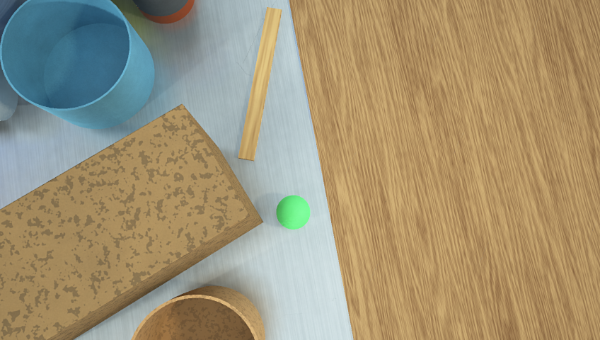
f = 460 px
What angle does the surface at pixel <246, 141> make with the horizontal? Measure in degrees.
~0 degrees
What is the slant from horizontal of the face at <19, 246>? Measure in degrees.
~0 degrees
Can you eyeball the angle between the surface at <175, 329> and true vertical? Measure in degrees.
~90 degrees
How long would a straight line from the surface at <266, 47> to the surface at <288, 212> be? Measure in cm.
~16 centimetres
